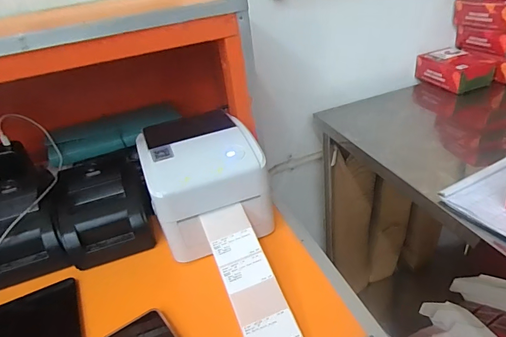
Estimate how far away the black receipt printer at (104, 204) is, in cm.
62.4
